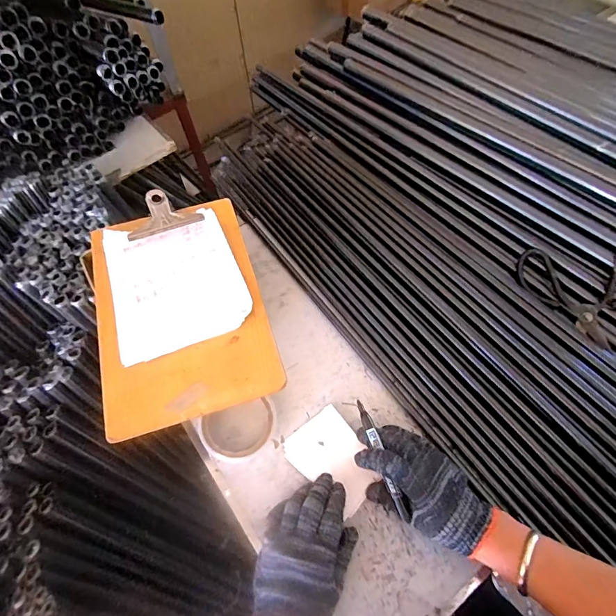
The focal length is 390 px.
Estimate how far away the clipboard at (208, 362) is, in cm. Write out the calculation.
Edges: (93, 231), (154, 432)
Real span ≈ 25.4 cm
Span in pixels = √((154 − 93)² + (432 − 231)²) = 210 px
Distance = focal length × real span / span in pixels = 390 × 25.4 / 210 = 47.2 cm
